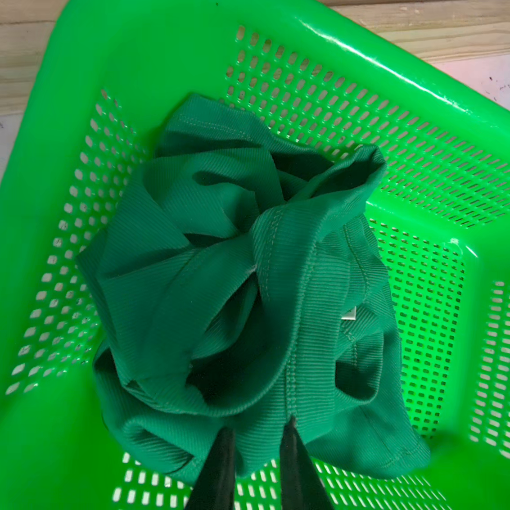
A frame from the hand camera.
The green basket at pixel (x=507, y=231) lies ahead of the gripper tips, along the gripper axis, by 17.2 centimeters.
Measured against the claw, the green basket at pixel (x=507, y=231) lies right.
